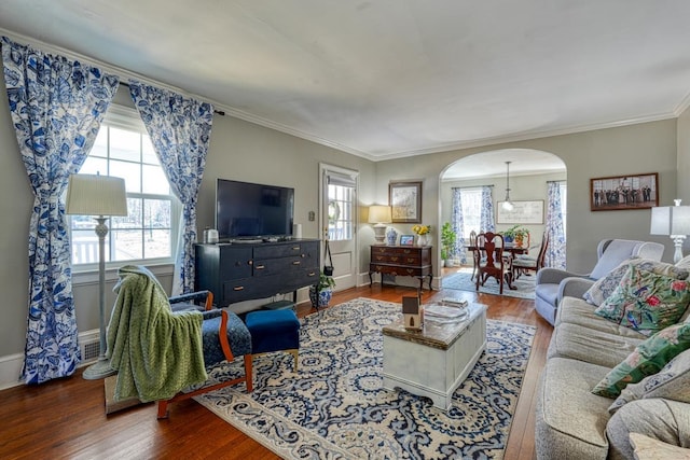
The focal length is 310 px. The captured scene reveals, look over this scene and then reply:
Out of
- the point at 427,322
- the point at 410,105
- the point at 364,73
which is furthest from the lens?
the point at 410,105

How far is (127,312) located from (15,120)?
1.77 metres

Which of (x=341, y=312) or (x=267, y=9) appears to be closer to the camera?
(x=267, y=9)

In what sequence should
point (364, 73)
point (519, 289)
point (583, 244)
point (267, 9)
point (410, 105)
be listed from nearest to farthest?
point (267, 9), point (364, 73), point (410, 105), point (583, 244), point (519, 289)

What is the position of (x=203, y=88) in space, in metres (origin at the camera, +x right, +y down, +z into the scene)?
(-1.44, -1.44, 3.14)

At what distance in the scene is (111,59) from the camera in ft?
8.44

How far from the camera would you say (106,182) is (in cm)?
235

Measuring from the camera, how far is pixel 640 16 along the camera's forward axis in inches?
79.7

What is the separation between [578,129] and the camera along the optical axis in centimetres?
433

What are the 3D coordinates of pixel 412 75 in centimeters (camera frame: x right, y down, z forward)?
(63, -143, 286)

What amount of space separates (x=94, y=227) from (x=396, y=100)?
3225 millimetres

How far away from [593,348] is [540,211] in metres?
7.04

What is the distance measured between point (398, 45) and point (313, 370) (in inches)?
105

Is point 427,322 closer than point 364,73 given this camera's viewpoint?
Yes

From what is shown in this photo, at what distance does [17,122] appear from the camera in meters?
2.25

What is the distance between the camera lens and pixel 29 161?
2303 millimetres

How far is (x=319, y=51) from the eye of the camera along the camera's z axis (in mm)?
2447

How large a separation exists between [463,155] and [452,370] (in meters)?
4.16

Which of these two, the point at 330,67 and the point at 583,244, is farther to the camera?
the point at 583,244

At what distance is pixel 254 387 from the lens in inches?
89.2

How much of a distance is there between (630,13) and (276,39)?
2.37m

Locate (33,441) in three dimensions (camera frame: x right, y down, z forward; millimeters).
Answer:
(-1748, 1188, 1732)

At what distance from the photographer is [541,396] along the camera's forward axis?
131 centimetres
